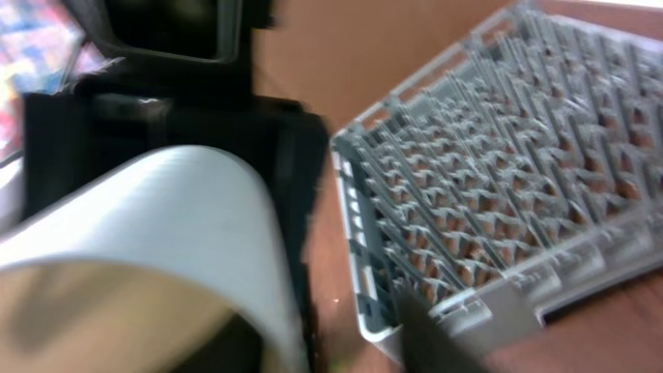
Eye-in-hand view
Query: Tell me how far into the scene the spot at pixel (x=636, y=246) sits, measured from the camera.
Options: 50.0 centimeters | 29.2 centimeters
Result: 29.2 centimeters
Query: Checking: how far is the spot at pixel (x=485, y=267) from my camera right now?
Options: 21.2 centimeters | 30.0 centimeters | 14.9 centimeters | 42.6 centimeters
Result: 42.6 centimeters
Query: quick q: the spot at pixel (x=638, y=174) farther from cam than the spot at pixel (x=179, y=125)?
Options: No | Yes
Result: Yes
